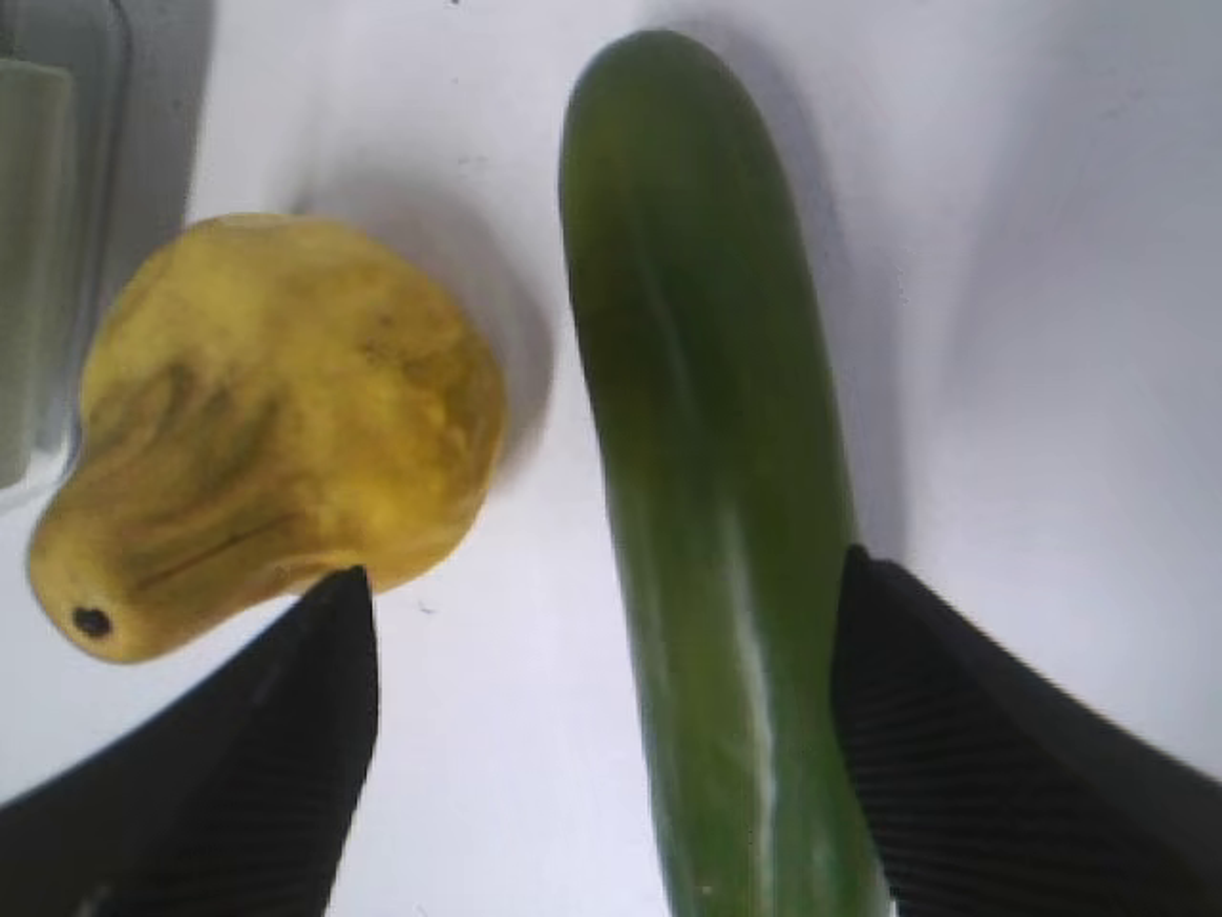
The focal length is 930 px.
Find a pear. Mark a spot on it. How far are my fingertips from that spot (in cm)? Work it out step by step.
Where the fingertips would meet: at (606, 620), depth ≈ 12.1 cm
Pear: at (289, 440), depth ≈ 14.5 cm
Ahead = object depth − fingertip depth = 14.5 − 12.1 = 2.4 cm
Right of the fingertips ≈ -4.9 cm
Down from the fingertips ≈ -2.3 cm
Total distance = √(ahead² + right² + down²) = √(2.4² + (-4.9)² + (-2.3)²) = 5.9 cm
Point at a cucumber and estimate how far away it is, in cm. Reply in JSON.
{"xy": [707, 480], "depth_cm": 14.5}
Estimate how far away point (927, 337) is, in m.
0.17
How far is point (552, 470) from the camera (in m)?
0.20
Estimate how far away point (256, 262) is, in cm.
15.4
